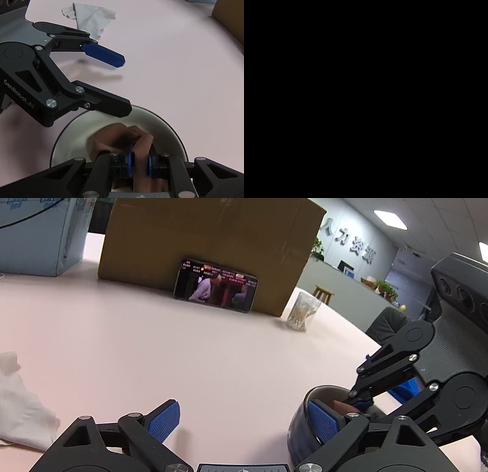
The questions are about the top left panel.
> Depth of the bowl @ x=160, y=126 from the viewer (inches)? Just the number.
5.2
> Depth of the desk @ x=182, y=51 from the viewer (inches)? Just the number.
11.0
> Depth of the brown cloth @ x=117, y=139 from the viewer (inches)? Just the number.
5.5
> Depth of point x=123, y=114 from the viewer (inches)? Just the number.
5.6
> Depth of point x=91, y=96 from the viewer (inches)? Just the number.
5.2
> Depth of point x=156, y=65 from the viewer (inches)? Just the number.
10.1
